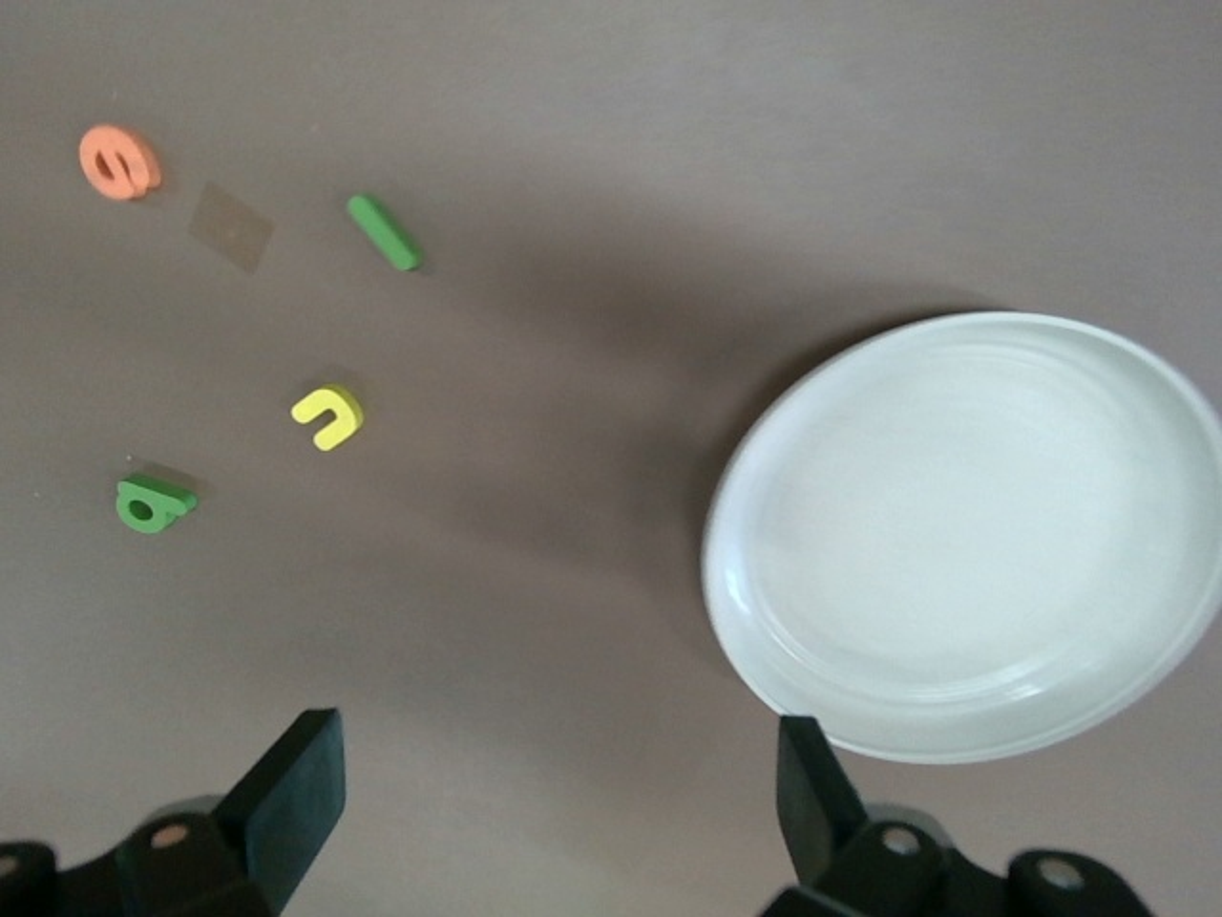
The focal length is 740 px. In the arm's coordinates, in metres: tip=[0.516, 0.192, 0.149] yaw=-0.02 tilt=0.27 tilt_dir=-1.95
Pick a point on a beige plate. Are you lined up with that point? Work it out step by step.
Beige plate: pixel (972, 537)
Going straight down, the gripper lands at: (621, 470)
Error right in the image ≈ 0.145 m
Error up in the image ≈ -0.025 m
Image right, in the arm's axes = (cos(yaw), sin(yaw)) = (cos(-0.02), sin(-0.02)) = (1.000, -0.020)
Image up, in the arm's axes = (-sin(yaw), cos(yaw)) = (0.020, 1.000)
Move = error right × image right + error up × image up = 0.145 × (1.000, -0.020) + (-0.025) × (0.020, 1.000) = (0.144, -0.028) m
New position = tip + move = (0.516, 0.192) + (0.144, -0.028) = (0.660, 0.164) m
Length of the move = √(0.144² + (-0.028)²) = 0.147 m
Lined up (within 0.02 m)? 0.147 ≥ 0.02, so no
